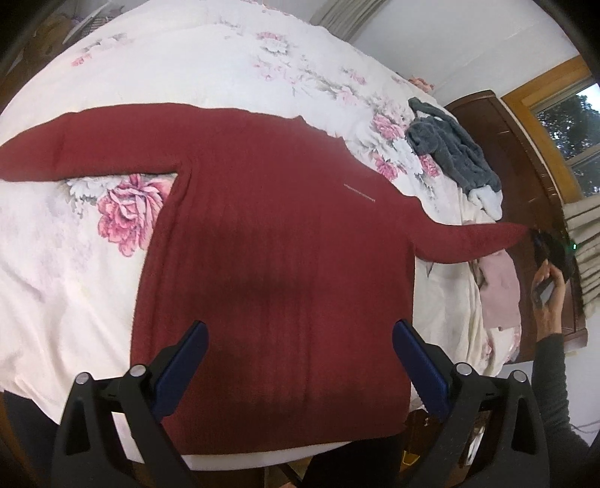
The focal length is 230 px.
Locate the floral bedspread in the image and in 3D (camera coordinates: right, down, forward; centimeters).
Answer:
(224,63), at (-19.7, -50.4, 42.5)

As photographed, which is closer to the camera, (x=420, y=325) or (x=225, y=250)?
(x=225, y=250)

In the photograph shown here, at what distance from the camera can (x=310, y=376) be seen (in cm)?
28.9

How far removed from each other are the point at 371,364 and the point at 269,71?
0.763 m

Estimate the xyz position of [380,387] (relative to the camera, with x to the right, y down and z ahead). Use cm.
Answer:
(14.2, 23.2, 33.9)

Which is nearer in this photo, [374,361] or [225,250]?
[225,250]

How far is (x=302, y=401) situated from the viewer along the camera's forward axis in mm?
271

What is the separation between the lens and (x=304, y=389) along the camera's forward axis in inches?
10.96

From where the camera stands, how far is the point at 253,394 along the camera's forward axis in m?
0.245

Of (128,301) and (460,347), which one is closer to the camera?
(128,301)

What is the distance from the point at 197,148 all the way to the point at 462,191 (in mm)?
1037

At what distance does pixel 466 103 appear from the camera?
109.9 centimetres

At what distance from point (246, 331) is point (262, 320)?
26 mm

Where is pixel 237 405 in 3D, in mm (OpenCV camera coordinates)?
(-76, 184, 231)

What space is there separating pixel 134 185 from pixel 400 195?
1.833ft

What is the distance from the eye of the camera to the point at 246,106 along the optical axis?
0.409 m

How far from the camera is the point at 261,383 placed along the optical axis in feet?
0.835

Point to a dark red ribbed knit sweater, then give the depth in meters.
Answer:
[277,240], 0.328 meters

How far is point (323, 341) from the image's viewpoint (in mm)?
315
